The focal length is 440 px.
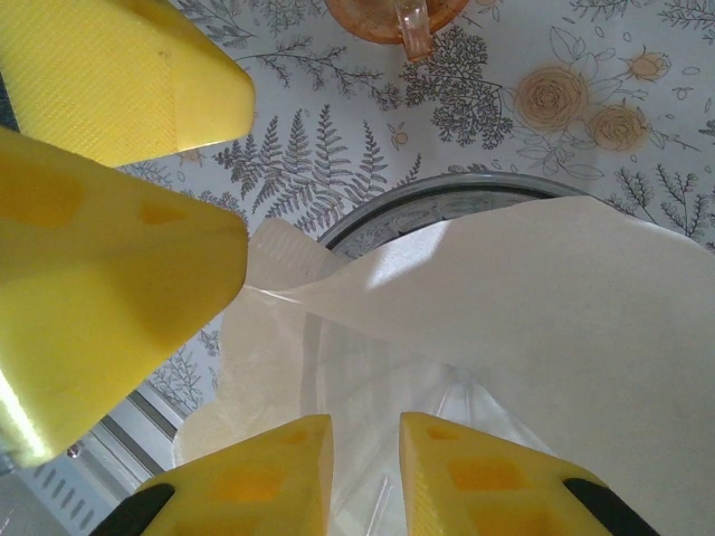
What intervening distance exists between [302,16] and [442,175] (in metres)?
0.151

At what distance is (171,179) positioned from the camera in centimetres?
31.7

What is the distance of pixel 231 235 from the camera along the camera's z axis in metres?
0.064

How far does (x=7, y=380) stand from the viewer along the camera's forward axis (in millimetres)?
45

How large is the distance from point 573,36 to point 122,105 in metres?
0.260

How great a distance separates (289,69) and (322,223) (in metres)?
0.111

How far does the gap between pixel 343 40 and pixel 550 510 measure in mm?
301

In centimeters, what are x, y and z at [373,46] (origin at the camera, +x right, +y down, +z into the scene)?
(0.9, -14.6, 28.7)

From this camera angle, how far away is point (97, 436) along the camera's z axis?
12.60 inches

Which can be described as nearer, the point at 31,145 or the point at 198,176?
the point at 31,145

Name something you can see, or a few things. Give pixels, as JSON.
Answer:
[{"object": "coffee filter", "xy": [525, 300]}]

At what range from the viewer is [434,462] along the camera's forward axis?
69 mm

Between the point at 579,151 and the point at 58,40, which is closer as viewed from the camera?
the point at 58,40

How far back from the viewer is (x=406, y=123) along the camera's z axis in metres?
0.279

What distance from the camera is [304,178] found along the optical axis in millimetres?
293

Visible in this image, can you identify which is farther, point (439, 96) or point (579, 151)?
point (439, 96)

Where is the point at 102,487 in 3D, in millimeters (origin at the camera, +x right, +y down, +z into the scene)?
(-190, 161, 316)

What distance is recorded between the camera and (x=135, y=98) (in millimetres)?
105
